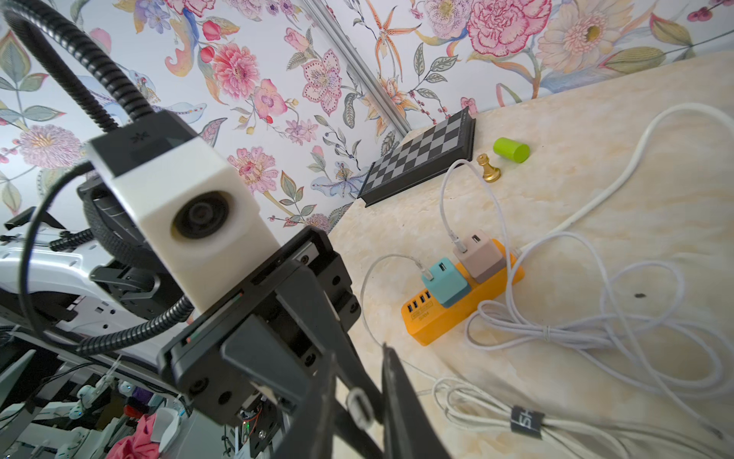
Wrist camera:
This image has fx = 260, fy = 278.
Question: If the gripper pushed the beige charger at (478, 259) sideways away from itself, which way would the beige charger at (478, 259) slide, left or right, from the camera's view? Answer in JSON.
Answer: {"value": "right"}

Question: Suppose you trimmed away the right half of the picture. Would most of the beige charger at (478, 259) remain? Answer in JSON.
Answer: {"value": "no"}

